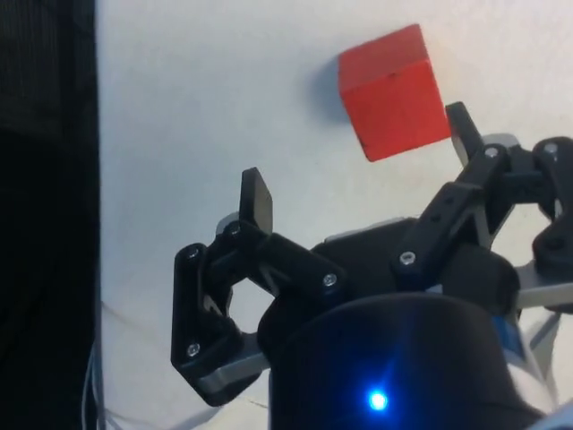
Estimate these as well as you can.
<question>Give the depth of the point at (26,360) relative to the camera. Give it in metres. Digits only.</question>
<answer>0.885</answer>
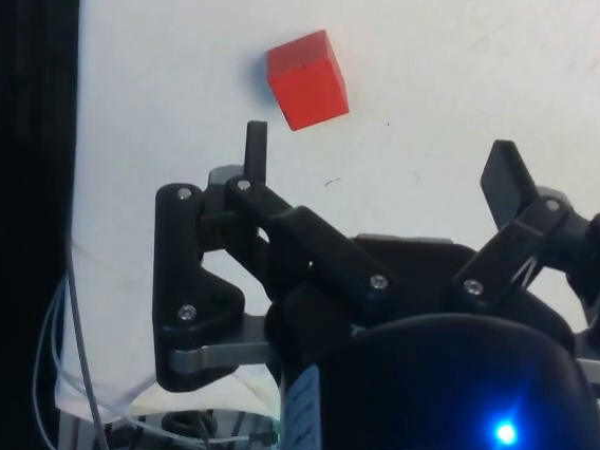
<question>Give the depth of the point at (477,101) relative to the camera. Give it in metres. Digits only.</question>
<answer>0.546</answer>
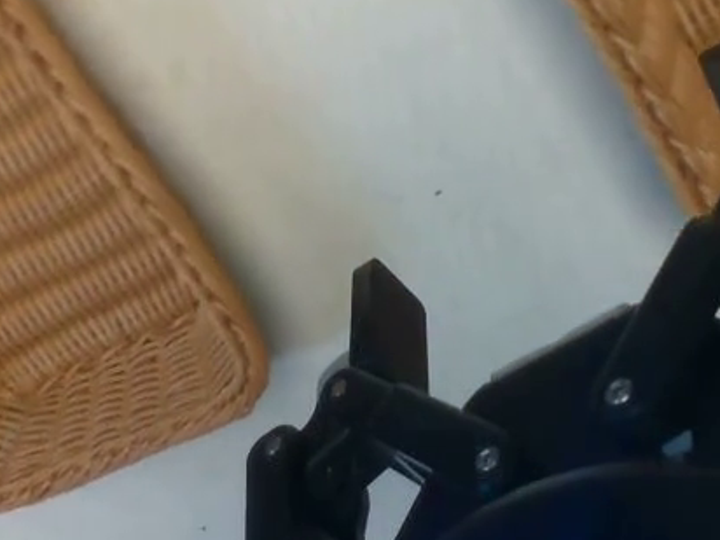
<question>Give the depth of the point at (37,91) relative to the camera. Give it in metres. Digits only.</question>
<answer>0.476</answer>
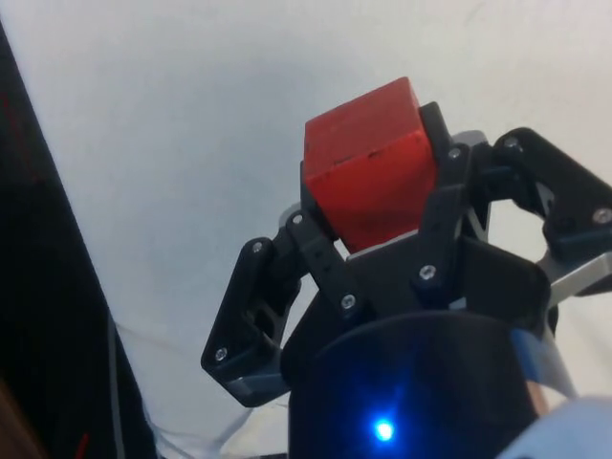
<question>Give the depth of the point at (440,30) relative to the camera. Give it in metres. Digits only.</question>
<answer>0.362</answer>
